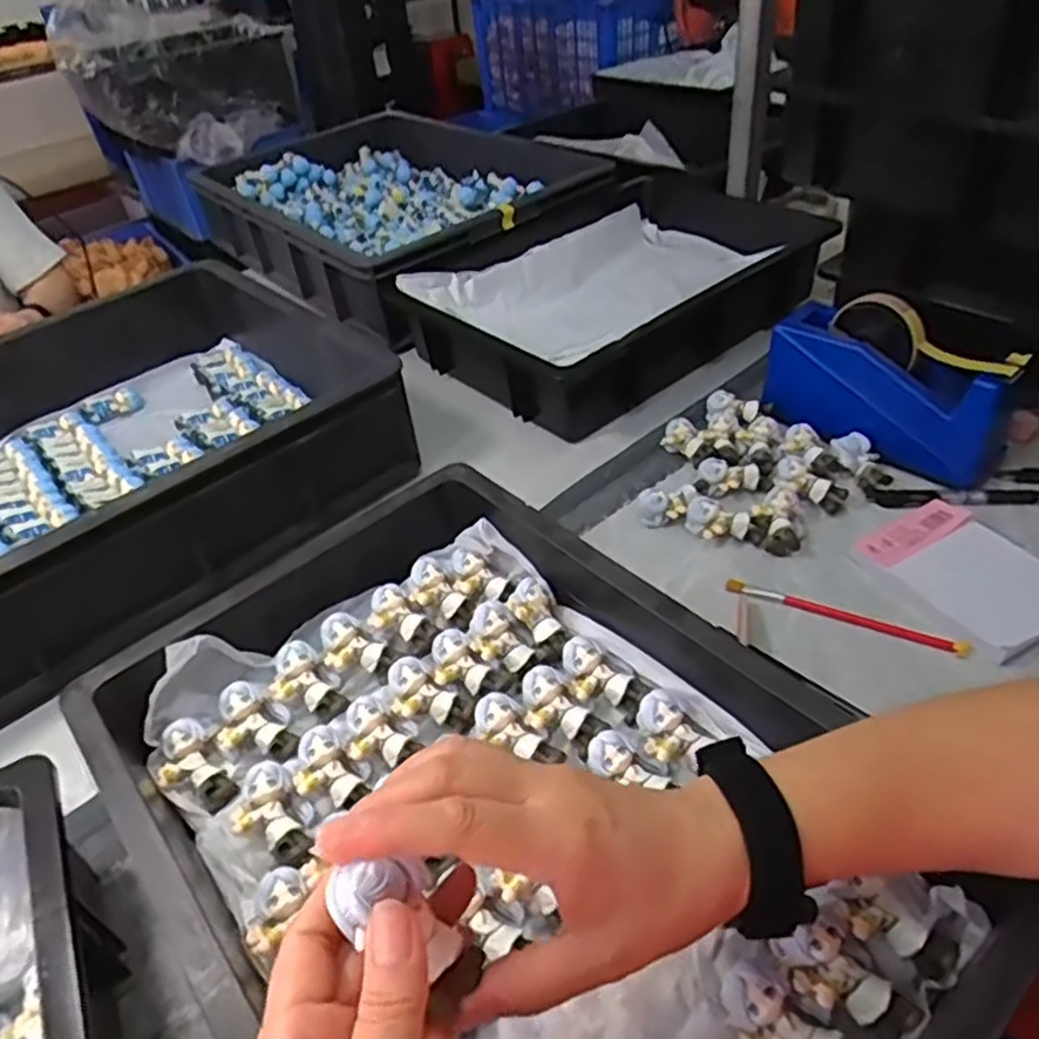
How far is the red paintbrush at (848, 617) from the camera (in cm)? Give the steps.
Edge pixels: (725, 585), (970, 651)
Actual size across the line of sight ≈ 18.9 cm
Size in pixels = √((970 - 725)² + (651 - 585)²) = 254 px
Focal length ≈ 750 px
Distance from the camera = focal length × actual size / size in pixels = 750 × 18.9 / 254 = 55.8 cm
